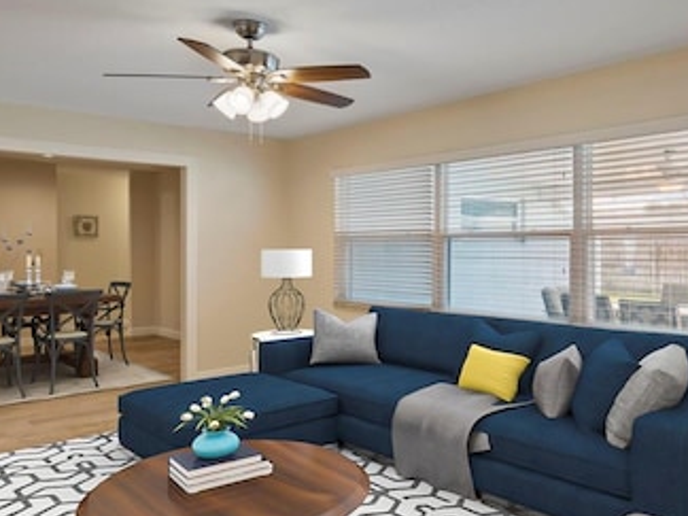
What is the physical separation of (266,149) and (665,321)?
4.85 m

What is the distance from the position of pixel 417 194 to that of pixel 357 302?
1.32m

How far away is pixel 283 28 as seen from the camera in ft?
11.6

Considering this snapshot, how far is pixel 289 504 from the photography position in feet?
8.00

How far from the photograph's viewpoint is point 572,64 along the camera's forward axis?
3.87 metres

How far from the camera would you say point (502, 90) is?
4.59 m

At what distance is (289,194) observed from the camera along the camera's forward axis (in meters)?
7.24

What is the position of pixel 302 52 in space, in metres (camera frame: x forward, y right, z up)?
(3.94, -0.22, 1.27)

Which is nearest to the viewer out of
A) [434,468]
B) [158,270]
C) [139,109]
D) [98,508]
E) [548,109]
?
[98,508]

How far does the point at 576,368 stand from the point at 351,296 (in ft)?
11.1

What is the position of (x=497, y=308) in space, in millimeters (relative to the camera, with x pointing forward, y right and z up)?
(4677, 1213, -398)

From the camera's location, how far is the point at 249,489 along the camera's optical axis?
2630mm

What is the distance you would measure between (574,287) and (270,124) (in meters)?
3.66

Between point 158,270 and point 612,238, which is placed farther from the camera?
point 158,270

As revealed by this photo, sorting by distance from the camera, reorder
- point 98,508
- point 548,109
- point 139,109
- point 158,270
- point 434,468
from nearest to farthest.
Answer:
1. point 98,508
2. point 434,468
3. point 548,109
4. point 139,109
5. point 158,270

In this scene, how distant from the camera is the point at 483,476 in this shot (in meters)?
3.17

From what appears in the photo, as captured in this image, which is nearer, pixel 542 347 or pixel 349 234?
pixel 542 347

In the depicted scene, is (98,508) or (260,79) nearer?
(98,508)

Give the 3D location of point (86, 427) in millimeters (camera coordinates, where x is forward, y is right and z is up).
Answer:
(5191, -1875, -1287)

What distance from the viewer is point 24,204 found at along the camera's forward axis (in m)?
9.44

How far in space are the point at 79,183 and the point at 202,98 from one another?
18.5 ft

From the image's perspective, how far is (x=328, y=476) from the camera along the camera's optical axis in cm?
270

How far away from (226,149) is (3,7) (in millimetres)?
3365
